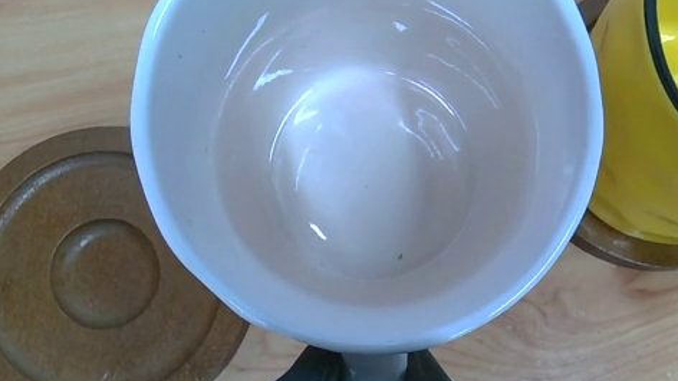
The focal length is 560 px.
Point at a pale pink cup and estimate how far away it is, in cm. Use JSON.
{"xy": [368, 141], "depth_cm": 13.7}
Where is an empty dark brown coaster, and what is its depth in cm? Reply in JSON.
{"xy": [88, 278], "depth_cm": 20.5}
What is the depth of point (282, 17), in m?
0.12
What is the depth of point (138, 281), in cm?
20.5
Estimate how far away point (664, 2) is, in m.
0.18
